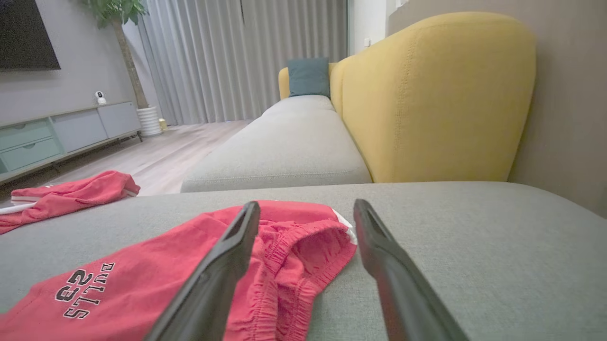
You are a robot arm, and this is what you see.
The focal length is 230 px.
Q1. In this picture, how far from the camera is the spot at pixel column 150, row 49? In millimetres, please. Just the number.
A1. 3437

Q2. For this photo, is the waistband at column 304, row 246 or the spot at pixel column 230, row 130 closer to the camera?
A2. waistband at column 304, row 246

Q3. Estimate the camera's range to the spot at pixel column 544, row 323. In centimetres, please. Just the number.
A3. 18

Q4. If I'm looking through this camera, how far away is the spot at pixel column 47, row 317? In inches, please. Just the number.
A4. 8

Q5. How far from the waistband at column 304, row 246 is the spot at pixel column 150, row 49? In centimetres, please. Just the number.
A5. 450

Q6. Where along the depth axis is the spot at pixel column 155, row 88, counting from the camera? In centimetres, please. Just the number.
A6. 367

